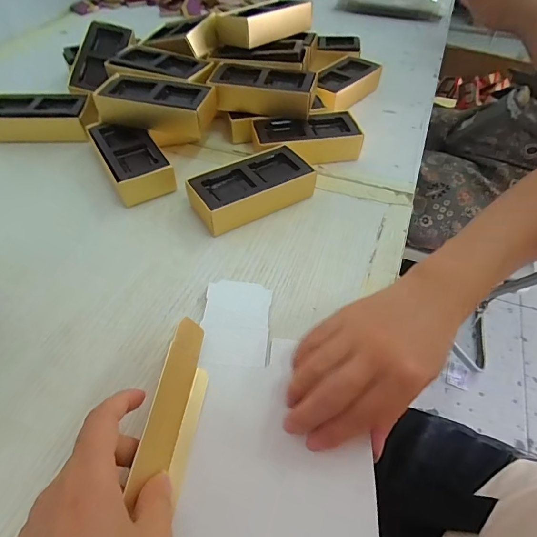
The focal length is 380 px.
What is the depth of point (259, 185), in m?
0.35
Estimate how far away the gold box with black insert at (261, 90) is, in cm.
41.6
